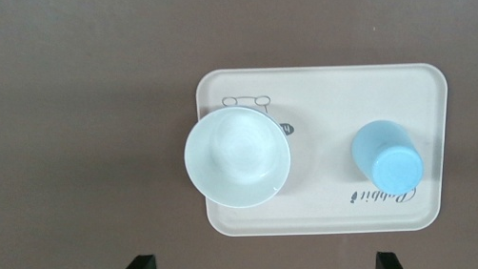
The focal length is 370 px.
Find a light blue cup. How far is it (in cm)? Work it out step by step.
Pixel: (385, 155)
Endpoints: (362, 171), (412, 144)
Size in pixels = √((412 − 362)² + (171 − 144)²) = 57 px
True size ≈ 6.3 cm
Distance from the camera = focal length × true size / size in pixels = 370 × 6.3 / 57 = 40.9 cm
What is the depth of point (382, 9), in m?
0.43
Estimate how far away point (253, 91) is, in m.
0.46
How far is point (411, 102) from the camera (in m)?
0.46
